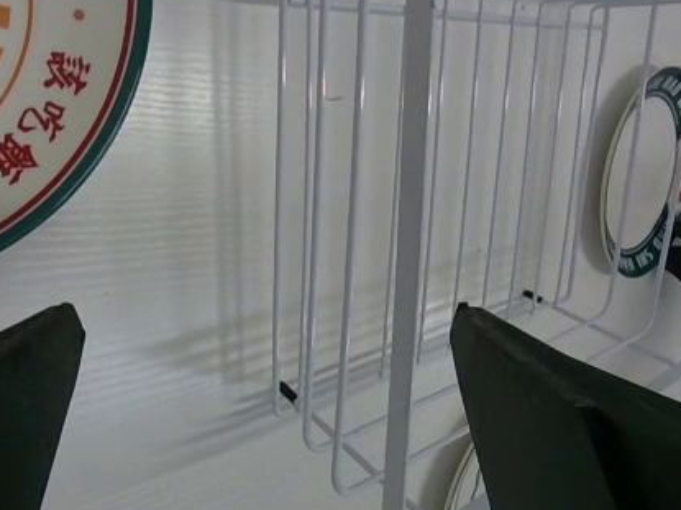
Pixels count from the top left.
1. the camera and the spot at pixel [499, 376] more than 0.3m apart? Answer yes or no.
No.
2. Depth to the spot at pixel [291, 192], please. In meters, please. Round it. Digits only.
0.31
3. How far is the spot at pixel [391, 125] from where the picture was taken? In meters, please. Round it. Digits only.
0.35
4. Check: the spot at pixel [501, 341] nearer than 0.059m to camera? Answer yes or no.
No.
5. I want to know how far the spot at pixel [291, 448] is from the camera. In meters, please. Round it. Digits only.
0.35
